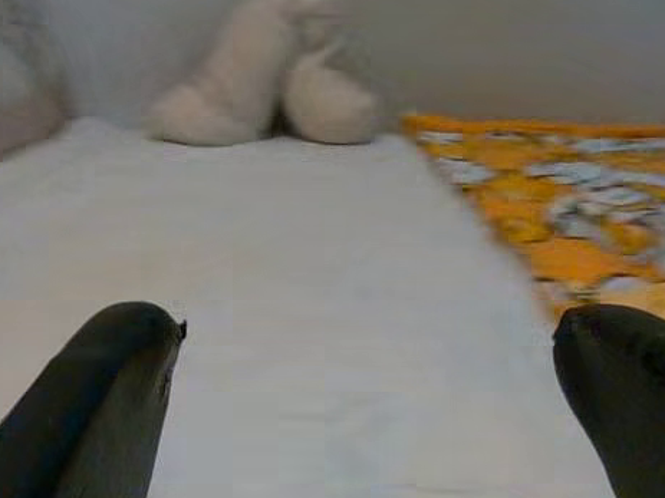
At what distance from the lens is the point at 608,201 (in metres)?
0.838

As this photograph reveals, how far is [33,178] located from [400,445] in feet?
2.409

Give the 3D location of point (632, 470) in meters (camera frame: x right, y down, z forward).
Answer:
(0.042, 0.031, 0.082)

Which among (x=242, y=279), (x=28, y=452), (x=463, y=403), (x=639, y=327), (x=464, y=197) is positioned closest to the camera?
(x=28, y=452)

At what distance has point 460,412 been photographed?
401 millimetres

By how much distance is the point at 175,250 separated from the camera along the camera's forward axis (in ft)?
2.155

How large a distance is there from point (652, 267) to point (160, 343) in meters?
0.647

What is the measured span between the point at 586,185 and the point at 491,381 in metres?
0.575

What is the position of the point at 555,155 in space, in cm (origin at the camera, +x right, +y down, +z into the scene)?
(40.8, -17.0, 108.0)

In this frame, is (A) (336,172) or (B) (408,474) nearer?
(B) (408,474)

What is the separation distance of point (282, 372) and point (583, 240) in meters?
0.404

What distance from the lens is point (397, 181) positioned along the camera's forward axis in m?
0.933

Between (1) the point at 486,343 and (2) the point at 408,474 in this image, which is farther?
(1) the point at 486,343

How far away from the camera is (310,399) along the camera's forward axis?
0.408 meters

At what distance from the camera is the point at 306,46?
116.1cm

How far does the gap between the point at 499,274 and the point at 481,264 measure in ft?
0.093

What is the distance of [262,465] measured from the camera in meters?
0.344

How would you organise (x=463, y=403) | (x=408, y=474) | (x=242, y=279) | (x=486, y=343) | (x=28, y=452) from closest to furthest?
(x=28, y=452) → (x=408, y=474) → (x=463, y=403) → (x=486, y=343) → (x=242, y=279)

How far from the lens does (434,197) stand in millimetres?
871

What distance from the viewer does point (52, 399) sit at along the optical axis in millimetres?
67

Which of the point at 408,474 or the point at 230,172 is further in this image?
the point at 230,172

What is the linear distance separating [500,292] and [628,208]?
13.11 inches

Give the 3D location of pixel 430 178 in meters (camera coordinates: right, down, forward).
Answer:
(0.159, -0.114, 0.957)
